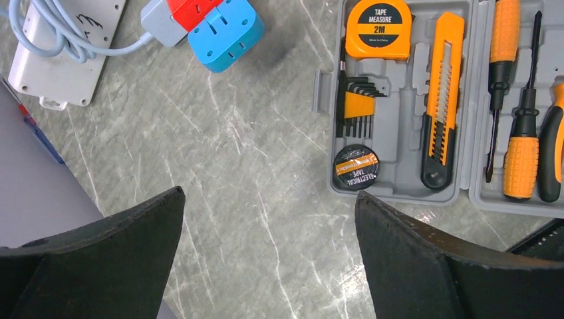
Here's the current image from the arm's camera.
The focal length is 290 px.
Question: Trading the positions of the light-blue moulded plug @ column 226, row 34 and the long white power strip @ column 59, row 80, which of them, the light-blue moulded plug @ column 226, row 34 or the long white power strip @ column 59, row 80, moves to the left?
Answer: the light-blue moulded plug

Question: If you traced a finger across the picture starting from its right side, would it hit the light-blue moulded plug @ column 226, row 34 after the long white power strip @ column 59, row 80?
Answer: no

